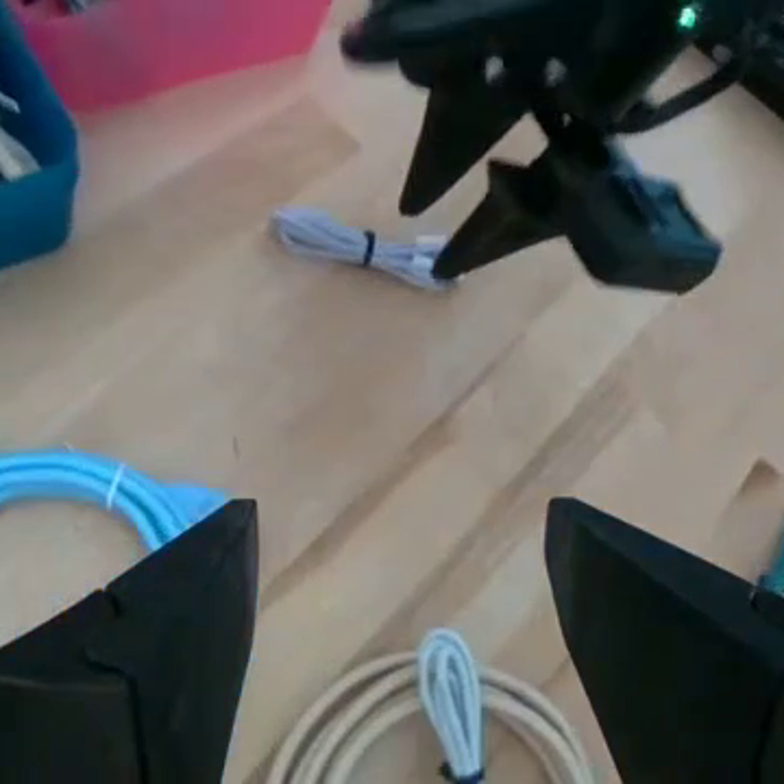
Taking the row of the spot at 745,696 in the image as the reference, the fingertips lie above it.
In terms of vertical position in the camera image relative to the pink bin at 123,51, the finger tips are further down.
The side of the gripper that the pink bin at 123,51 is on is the left.
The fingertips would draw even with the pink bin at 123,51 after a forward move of 288 mm.
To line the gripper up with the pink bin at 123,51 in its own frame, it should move 116 mm to the left and 99 mm up.
